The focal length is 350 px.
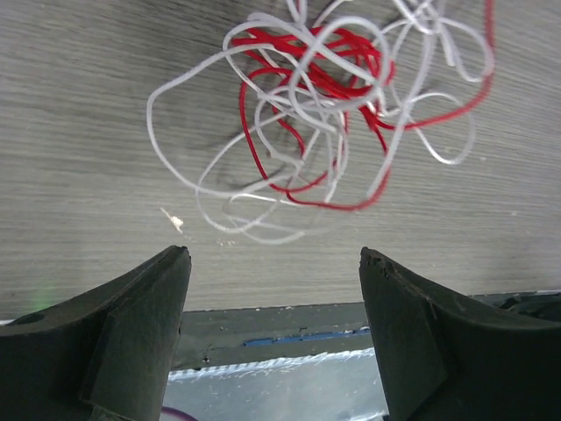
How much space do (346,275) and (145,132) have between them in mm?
199

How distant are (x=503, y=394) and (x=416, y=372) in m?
0.03

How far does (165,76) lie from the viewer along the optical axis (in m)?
0.14

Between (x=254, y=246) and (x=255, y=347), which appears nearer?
(x=254, y=246)

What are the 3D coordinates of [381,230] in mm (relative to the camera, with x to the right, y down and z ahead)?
(74, 13, 253)

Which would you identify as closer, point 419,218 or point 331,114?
point 331,114

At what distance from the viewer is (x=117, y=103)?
0.457 ft

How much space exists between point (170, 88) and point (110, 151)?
42 millimetres

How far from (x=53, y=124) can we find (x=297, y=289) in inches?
8.10

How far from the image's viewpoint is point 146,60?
13.1cm

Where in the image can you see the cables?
(320, 115)

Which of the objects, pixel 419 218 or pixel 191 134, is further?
pixel 419 218

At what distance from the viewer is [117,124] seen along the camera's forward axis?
0.478 ft

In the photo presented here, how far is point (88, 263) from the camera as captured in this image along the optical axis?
0.20 meters

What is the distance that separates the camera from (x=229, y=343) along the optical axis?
31.8 centimetres

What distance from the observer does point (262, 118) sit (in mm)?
162

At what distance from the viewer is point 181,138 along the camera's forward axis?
15.8cm

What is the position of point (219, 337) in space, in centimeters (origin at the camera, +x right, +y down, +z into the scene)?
(-5.5, 11.1, 30.6)
